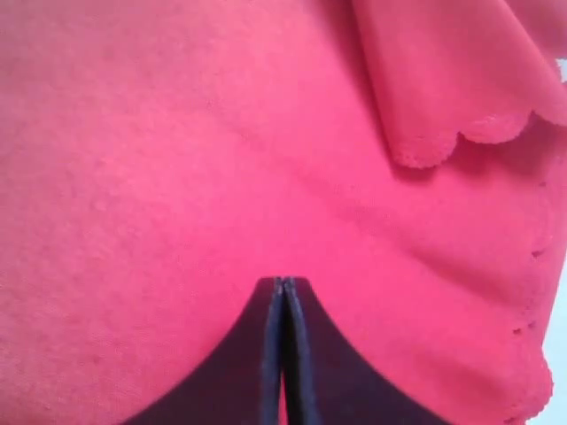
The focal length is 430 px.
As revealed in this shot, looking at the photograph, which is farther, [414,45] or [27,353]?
[414,45]

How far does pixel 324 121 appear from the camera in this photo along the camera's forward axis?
166 mm

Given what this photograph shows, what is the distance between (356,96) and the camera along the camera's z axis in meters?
0.175

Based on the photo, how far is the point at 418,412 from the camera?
6.2cm

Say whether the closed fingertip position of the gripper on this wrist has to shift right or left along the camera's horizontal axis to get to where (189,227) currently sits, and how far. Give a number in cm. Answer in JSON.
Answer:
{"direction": "left", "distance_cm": 3.0}

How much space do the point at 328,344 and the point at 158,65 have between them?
0.347 ft

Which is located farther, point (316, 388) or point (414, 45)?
point (414, 45)

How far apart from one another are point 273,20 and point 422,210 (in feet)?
0.307

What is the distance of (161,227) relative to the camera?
129 millimetres

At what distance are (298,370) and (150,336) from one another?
61 mm

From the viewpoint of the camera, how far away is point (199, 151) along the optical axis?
0.466 ft

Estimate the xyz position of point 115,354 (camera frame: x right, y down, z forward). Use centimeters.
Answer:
(-4.4, 4.3, 11.7)

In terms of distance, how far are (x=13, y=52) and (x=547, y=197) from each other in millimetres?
217

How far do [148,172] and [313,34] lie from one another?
8.8 cm

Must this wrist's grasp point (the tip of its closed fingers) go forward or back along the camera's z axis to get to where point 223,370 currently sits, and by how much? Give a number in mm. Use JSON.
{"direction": "back", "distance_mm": 47}

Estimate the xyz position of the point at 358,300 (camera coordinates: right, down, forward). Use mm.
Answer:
(27, 37, 152)

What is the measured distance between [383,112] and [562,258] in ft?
0.361

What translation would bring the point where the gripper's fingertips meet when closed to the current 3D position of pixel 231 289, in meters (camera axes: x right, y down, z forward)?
(-0.017, -0.002, 0.014)

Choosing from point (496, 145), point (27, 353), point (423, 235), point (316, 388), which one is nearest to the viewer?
point (316, 388)

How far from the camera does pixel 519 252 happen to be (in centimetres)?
18.9

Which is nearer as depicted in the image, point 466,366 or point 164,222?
point 164,222

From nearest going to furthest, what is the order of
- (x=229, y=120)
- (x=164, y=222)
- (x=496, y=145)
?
(x=164, y=222) → (x=229, y=120) → (x=496, y=145)

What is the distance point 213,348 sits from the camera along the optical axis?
12.7 cm

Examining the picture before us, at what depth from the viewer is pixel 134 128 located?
0.439 ft

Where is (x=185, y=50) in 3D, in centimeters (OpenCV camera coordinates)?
(-3.3, -4.9, 15.0)

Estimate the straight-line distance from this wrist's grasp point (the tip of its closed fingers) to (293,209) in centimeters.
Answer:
4.0

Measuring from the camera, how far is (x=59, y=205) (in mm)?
120
